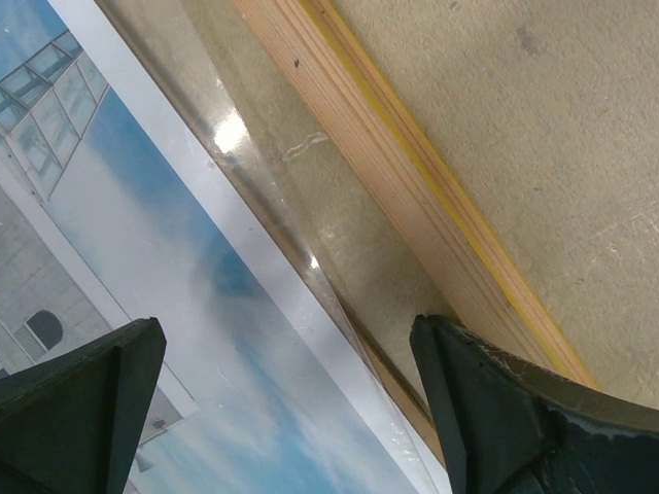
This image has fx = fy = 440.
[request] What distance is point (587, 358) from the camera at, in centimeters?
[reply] 14 centimeters
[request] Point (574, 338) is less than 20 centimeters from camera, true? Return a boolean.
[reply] true
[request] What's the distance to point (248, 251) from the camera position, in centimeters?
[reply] 16 centimeters
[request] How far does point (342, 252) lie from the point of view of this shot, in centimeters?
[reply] 15 centimeters
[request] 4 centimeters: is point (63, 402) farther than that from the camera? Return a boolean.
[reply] true
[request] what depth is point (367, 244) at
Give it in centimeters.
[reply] 15 centimeters
